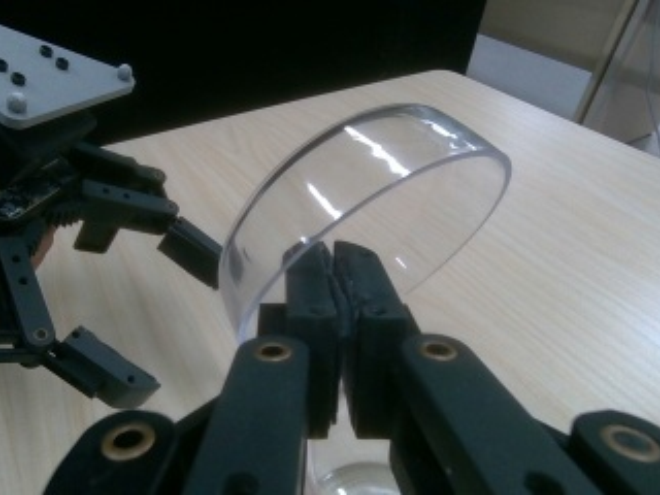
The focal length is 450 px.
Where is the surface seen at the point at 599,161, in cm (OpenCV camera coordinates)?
(25.8, -8.3, 45.9)

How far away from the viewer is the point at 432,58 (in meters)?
1.21

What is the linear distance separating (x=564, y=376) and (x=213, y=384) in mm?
199

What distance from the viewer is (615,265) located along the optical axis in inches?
13.59

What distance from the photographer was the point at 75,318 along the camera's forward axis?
268 millimetres

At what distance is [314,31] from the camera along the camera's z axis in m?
0.94

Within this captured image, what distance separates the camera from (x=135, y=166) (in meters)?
0.22

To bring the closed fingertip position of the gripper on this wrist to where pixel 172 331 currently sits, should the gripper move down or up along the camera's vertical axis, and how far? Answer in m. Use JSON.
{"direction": "down", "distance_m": 0.045}

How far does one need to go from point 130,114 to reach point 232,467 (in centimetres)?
87.4

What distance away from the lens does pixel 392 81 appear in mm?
582

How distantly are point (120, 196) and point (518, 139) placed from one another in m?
0.42

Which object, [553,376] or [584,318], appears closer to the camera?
[553,376]

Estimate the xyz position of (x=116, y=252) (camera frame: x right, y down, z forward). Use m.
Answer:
(-0.157, 0.004, 0.315)

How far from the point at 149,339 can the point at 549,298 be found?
10.29 inches

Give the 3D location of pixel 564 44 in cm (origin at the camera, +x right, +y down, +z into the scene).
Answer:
(76.7, -67.2, 155.5)

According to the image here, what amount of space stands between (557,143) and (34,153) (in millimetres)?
479

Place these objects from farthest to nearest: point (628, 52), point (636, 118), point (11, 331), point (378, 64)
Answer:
point (636, 118) → point (628, 52) → point (378, 64) → point (11, 331)

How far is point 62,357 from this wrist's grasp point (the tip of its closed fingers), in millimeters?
112

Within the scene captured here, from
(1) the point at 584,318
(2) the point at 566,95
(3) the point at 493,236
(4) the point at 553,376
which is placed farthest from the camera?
(2) the point at 566,95

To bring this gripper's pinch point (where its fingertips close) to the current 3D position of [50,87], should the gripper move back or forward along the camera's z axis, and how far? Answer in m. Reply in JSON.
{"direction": "forward", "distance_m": 0.034}

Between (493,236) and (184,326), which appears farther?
(493,236)

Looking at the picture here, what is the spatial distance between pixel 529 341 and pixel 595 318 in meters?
0.05

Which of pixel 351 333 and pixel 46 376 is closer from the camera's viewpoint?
pixel 351 333

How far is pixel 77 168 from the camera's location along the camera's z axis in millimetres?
203

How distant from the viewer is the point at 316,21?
931 millimetres

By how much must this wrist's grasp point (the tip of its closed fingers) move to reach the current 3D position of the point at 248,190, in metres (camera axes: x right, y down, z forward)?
(-0.069, -0.056, 0.272)

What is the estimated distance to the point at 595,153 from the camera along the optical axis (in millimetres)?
472
